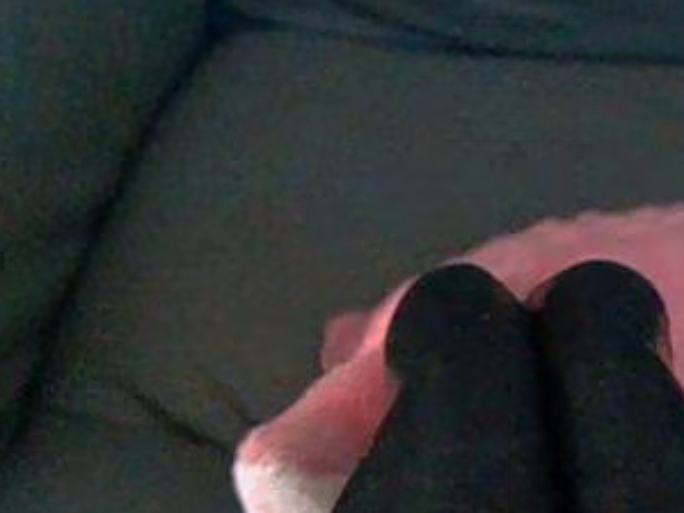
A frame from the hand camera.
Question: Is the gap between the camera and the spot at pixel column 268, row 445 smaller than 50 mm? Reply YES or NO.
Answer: NO

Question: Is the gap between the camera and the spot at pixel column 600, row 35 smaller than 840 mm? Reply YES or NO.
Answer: YES

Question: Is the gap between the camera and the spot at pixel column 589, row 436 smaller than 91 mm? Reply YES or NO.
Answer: YES

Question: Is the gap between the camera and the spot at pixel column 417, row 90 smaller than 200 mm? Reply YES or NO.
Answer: NO

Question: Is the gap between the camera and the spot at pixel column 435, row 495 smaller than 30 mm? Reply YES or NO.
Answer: NO

